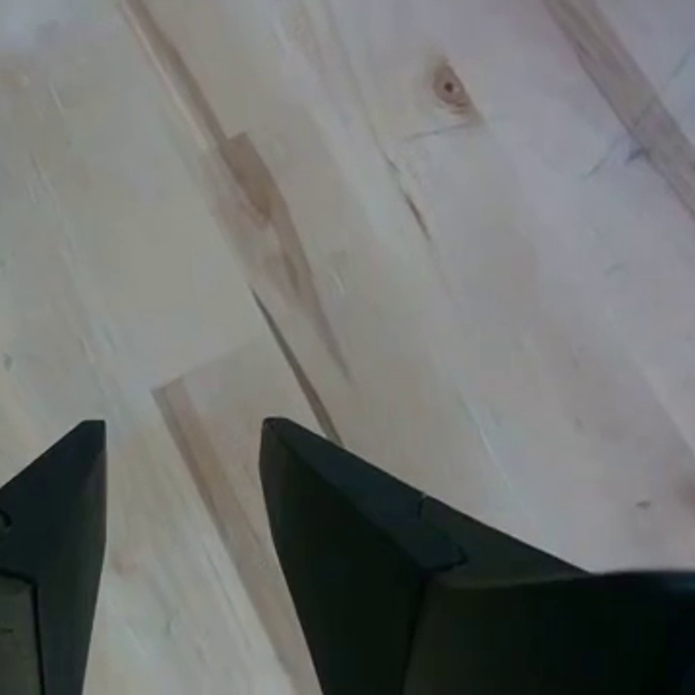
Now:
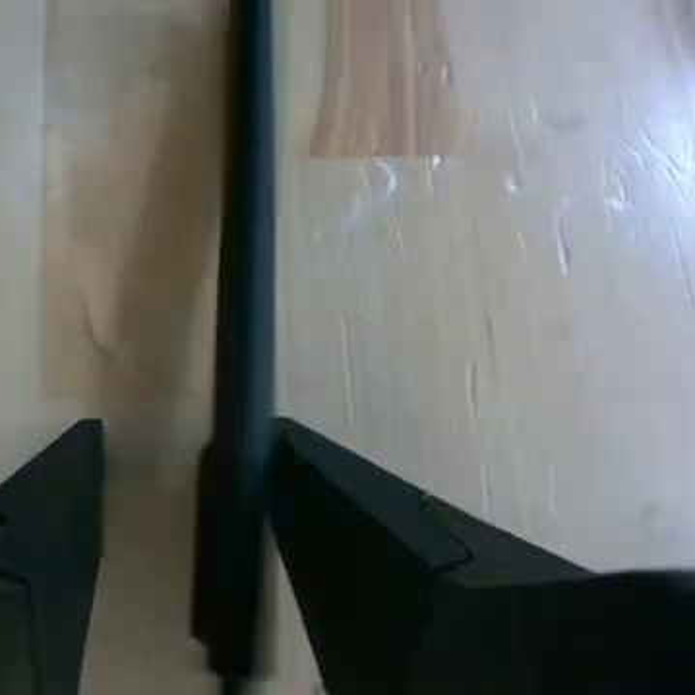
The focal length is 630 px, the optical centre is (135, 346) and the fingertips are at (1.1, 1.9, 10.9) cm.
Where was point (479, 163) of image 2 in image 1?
[6, 78]
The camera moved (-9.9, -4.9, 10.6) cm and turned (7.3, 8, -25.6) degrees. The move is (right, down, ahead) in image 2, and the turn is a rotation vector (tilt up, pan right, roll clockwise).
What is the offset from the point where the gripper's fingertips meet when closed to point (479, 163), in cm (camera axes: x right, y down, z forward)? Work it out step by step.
Match in image 1: (6, 78)
Lens distortion: small
Corrected for the turn = (6, 78) rotated by (-7.3, -8, 25.6) degrees = (33, 114)
Disparity in x = 33 − 479 = -446 px
Pixels from centre = 33 − 135 = -102 px
Depth = (focal length × move right − pixels from centre × move ahead) / disparity = (630 × (-9.9) − (-102) × 10.6) / (-446) = (-6237 − (-1081.2)) / (-446) = -5155.8 / (-446) = 11.6 cm
Right of the camera = (x − centre x) × depth / focal length = (479 − 135) × 11.6 / 630 = 6.3 cm
Down from the camera = (y − centre y) × depth / focal length = (163 − 346) × 11.6 / 630 = -3.4 cm
From the fingertips = (right, down, depth) − fingertips = (6.3, -3.4, 11.6) − (1.1, 1.9, 10.9) = (5.2, -5.3, 0.7) cm
If I closed now, would that point be between the fingertips? no
